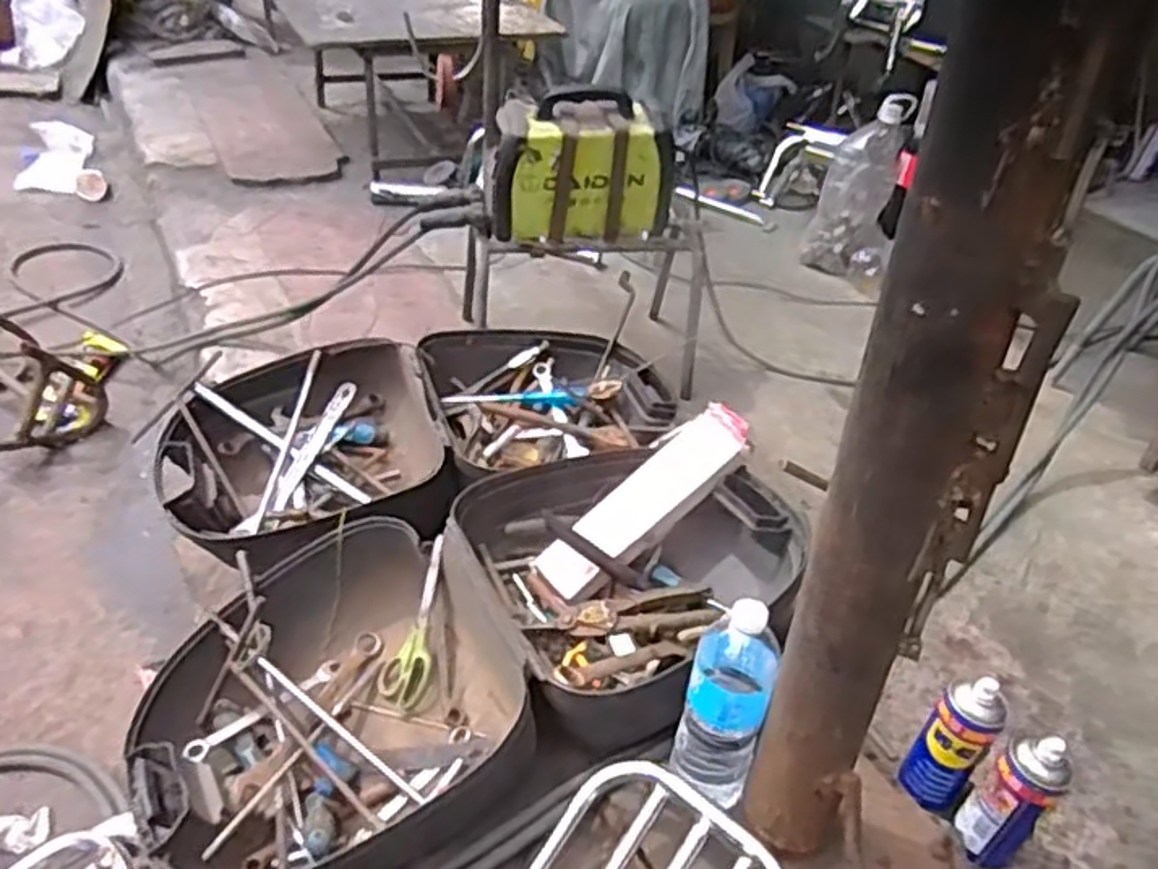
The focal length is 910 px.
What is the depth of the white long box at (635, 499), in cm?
122.3
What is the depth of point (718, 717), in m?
0.855
